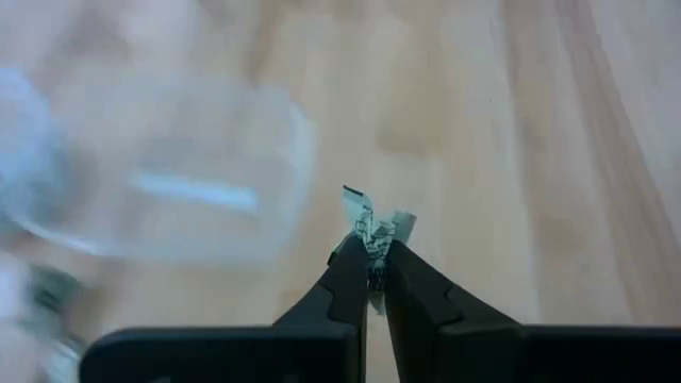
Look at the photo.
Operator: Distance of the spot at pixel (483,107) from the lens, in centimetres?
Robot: The depth is 26.9 centimetres.
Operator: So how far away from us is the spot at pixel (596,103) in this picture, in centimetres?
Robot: Somewhere near 27.3 centimetres.
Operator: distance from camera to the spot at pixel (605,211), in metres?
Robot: Depth: 0.233 metres.
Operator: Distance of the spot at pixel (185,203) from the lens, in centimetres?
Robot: The depth is 23.8 centimetres.
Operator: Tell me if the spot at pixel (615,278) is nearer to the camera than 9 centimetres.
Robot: nope
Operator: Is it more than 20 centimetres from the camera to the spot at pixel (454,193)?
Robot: yep
